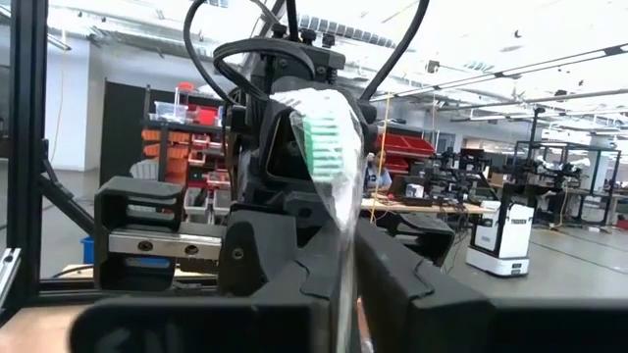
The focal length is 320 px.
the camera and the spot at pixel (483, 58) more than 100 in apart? Yes
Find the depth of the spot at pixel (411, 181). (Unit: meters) Roughly 3.037 m.
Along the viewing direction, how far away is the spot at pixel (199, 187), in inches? The spot at pixel (199, 187) sits about 89.8 in away.
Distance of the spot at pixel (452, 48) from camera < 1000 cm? Yes
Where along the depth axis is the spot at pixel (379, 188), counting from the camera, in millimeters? Depth: 3113 mm.
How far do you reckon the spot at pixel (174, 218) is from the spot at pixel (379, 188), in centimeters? My estimate is 303.8 cm.
